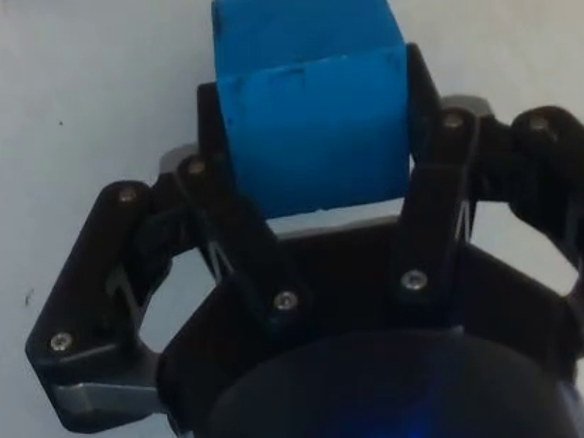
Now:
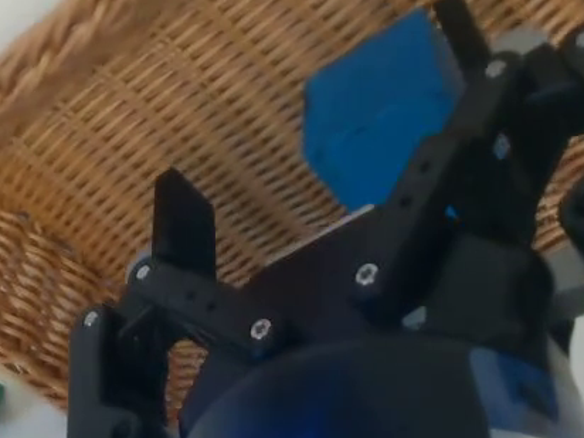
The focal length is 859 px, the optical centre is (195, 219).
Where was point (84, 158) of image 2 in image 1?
out of view
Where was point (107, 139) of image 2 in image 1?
out of view
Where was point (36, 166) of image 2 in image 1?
out of view
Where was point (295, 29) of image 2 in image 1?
out of view
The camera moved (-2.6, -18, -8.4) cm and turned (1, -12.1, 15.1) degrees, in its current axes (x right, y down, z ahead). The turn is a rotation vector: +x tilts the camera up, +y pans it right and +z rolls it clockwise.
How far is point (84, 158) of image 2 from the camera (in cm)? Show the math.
Match in image 1: out of view, so can't triangulate
Depth ≈ 35.0 cm
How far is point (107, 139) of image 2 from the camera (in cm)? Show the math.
Match in image 1: out of view, so can't triangulate
Depth ≈ 34.5 cm
